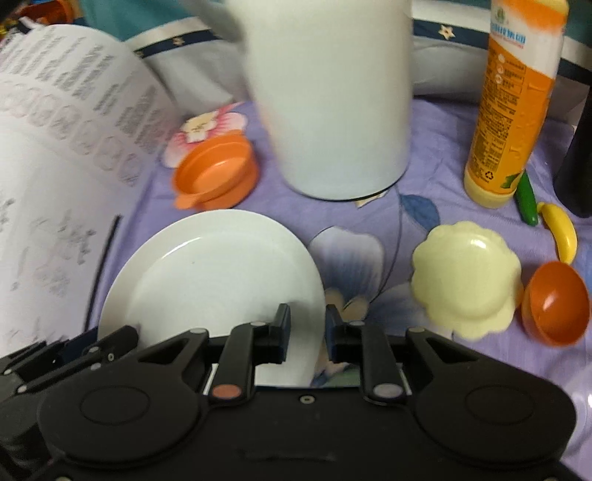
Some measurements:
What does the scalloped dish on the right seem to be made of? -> It seems to be made of smooth, glossy plastic.
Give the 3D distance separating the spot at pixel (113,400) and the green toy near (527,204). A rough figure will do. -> around 30 centimetres
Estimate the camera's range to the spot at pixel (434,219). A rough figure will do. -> around 22 centimetres
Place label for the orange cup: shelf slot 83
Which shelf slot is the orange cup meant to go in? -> Slot 83
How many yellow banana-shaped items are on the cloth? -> Just one.
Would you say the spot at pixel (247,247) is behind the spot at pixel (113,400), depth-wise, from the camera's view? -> yes
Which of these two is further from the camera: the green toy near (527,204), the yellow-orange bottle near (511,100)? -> the green toy
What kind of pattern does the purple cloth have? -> It has a pattern of large flowers.
